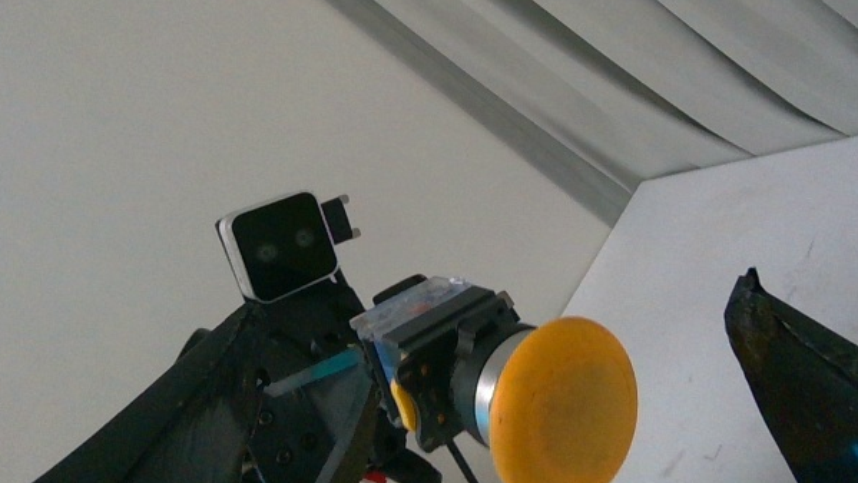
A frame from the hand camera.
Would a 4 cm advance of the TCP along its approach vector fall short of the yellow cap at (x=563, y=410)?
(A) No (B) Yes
(A)
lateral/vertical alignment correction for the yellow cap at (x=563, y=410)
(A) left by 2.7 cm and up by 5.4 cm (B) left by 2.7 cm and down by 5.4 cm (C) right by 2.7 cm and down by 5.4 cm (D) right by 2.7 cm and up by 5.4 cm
(C)
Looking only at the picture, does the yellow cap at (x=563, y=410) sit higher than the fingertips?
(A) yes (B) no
(B)
